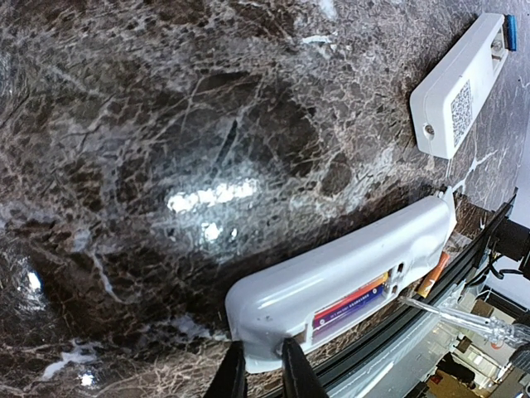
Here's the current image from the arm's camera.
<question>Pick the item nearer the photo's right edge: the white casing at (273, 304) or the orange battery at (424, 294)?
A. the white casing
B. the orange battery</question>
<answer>B. the orange battery</answer>
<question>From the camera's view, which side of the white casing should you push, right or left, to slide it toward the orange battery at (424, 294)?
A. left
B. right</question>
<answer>A. left</answer>
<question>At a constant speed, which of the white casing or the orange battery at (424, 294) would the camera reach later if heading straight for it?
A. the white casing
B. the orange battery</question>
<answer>B. the orange battery</answer>
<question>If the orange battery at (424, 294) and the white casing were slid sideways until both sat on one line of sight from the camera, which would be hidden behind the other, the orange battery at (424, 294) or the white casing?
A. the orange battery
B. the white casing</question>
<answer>A. the orange battery</answer>
